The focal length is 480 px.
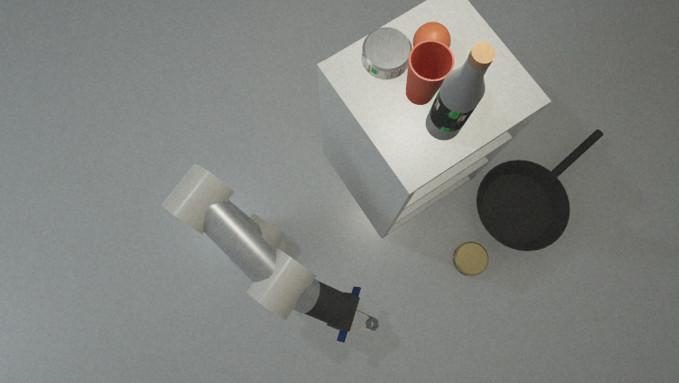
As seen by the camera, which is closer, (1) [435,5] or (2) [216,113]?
(1) [435,5]

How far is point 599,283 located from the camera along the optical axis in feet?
4.064

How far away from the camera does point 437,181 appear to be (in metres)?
0.960

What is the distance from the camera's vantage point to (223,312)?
1.212 meters

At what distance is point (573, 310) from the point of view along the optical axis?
122.2cm

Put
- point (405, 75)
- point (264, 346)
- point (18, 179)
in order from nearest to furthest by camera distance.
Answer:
point (405, 75) < point (264, 346) < point (18, 179)

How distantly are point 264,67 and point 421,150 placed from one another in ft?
2.393

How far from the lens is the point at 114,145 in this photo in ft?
4.326

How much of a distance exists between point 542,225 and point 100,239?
1156 millimetres

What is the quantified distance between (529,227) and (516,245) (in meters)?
0.068

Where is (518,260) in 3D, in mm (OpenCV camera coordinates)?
(463, 178, 1251)

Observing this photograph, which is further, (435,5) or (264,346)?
(264,346)

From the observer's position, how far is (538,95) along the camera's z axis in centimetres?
83.6

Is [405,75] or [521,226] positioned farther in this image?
[521,226]

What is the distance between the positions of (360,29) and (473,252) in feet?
2.335

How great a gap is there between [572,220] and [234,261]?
888mm

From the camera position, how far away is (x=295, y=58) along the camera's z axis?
1388mm

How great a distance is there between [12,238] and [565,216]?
143.3cm

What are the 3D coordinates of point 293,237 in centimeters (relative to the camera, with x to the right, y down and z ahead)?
(-12.1, 12.1, 126.0)

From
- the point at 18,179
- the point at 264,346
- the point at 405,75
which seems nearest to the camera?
the point at 405,75

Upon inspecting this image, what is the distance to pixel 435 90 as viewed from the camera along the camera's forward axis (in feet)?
2.518

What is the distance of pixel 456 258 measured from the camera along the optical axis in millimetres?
1217

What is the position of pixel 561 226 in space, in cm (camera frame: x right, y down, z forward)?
(56.7, 9.0, 123.7)
